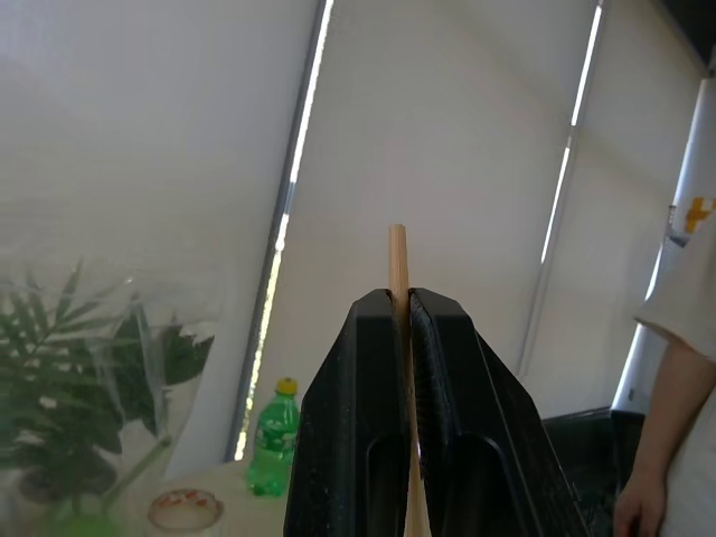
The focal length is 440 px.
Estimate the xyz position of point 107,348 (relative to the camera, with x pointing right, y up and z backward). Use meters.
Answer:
(-0.213, -0.065, -0.376)

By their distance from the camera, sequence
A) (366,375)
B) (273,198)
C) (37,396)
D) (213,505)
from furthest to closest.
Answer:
(273,198), (213,505), (37,396), (366,375)

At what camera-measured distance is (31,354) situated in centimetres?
33.4

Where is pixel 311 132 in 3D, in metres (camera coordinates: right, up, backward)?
(-0.092, 0.276, -0.877)

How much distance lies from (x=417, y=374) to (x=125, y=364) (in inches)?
14.75

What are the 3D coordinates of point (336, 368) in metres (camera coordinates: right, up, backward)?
(-0.003, -0.015, -0.070)

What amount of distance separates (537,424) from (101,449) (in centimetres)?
42.0

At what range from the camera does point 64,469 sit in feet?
1.190

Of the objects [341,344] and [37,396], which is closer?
[341,344]

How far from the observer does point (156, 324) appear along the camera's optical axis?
407 millimetres

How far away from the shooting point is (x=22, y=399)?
32.9cm

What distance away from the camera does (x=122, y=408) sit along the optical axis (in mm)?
382

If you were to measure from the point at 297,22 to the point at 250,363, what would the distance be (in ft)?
2.161

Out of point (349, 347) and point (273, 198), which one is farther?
point (273, 198)

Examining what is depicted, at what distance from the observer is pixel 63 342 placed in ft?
1.163

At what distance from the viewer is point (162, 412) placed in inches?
16.04

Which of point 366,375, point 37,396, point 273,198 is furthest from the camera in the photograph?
point 273,198

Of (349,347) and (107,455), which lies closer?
(349,347)

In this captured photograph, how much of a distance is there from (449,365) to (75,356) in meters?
0.384

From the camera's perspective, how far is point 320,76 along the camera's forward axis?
2.849 feet

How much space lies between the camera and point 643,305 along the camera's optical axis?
865 mm
